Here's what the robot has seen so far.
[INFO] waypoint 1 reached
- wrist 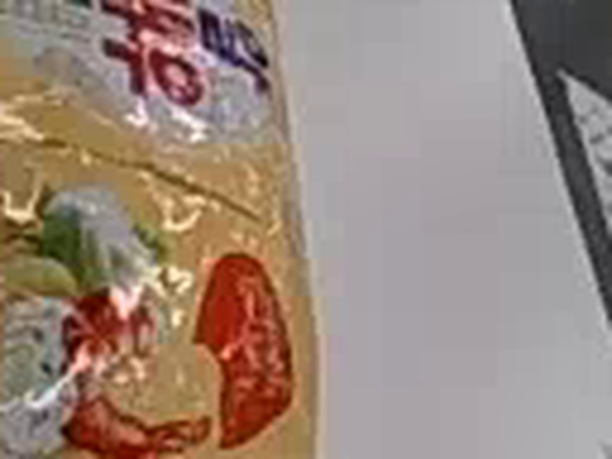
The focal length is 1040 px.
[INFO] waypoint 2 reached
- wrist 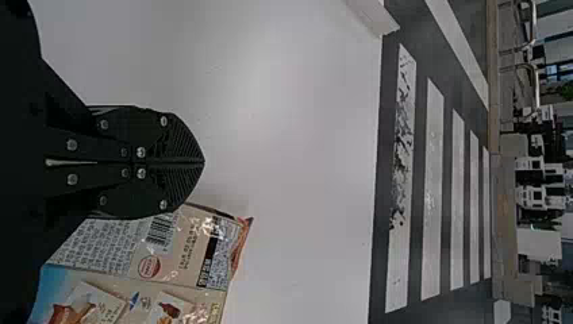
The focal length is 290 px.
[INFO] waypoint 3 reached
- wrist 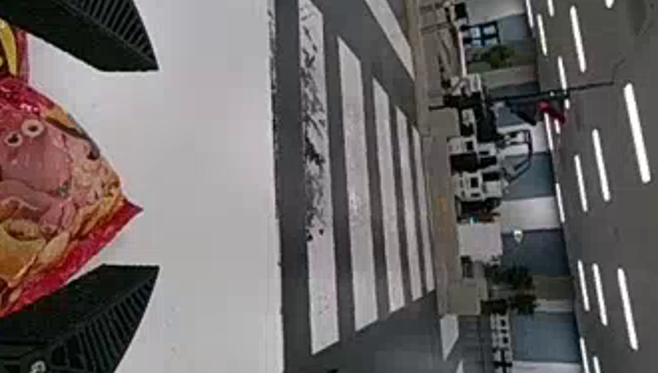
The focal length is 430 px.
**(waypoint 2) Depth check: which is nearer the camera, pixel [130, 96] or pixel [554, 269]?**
pixel [130, 96]

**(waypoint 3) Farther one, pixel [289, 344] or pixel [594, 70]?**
pixel [594, 70]

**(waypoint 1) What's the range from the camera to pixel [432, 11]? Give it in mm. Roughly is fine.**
528

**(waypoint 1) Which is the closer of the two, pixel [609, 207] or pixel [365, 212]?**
pixel [365, 212]

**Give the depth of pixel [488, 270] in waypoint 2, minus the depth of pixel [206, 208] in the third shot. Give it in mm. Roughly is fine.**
4425

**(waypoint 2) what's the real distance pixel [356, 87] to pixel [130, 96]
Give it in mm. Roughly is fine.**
396

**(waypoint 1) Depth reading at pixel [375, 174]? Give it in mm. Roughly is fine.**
416

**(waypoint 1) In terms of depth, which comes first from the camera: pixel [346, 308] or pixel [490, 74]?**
pixel [346, 308]

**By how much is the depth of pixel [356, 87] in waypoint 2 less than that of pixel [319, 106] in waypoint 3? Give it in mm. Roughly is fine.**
2361

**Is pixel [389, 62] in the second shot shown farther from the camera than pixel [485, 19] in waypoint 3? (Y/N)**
N

